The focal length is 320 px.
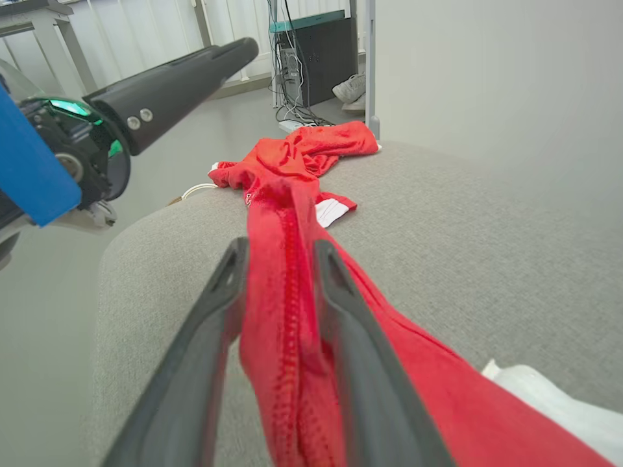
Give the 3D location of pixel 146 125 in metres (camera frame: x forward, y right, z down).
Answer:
(0.115, -0.063, -0.041)

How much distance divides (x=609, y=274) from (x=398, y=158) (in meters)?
0.285

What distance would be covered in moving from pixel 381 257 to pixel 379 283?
3.3cm

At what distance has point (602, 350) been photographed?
192 millimetres

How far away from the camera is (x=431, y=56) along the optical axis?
29.87 inches

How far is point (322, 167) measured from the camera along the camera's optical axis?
0.443 meters

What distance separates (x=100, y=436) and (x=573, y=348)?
0.950 ft

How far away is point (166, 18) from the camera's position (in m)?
2.407

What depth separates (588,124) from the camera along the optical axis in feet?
1.767

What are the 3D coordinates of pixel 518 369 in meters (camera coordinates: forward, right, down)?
(0.176, 0.111, 0.073)

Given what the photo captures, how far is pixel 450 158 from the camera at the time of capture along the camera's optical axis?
1.541 feet

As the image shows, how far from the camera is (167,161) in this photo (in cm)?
179.0

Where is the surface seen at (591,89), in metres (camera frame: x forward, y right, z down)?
(0.517, 0.446, -0.230)

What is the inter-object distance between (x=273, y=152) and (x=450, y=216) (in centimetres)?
24.5

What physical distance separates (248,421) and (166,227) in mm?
260

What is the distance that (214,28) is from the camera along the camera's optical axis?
2.581 metres

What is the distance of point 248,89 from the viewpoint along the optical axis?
2899mm

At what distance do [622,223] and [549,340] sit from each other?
0.688ft

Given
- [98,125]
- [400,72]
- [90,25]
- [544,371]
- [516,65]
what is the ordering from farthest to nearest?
[90,25] > [400,72] > [516,65] > [544,371] > [98,125]

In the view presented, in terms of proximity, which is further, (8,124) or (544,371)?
(544,371)

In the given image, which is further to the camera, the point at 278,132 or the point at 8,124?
the point at 278,132

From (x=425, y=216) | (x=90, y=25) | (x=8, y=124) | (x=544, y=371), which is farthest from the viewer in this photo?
(x=90, y=25)

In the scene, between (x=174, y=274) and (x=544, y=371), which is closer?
(x=544, y=371)
